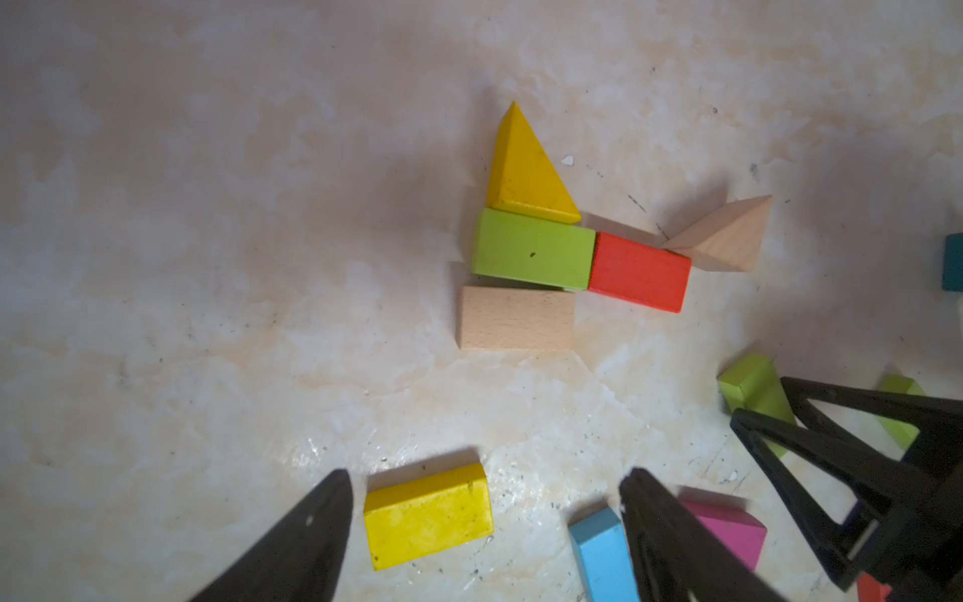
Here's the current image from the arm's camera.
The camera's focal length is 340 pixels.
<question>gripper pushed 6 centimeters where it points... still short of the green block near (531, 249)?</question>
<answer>yes</answer>
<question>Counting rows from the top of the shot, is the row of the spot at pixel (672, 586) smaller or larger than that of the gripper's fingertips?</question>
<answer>The row number is larger for the spot at pixel (672, 586).</answer>
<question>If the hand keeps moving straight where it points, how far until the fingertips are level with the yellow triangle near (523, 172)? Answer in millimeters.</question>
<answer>Approximately 93 millimeters.</answer>
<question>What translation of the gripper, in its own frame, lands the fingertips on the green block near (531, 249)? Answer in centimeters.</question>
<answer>In the end effector's own frame, reaching the green block near (531, 249) takes a move of 2.2 centimeters to the right, 3.3 centimeters up and 9.6 centimeters forward.</answer>
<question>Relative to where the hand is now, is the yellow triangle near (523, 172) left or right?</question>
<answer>Should be right.</answer>
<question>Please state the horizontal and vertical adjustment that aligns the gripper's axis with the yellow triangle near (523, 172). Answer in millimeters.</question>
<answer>Move 17 millimeters to the right and 67 millimeters up.</answer>
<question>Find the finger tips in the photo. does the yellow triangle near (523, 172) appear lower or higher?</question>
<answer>In the photo, the yellow triangle near (523, 172) appears higher than the finger tips.</answer>
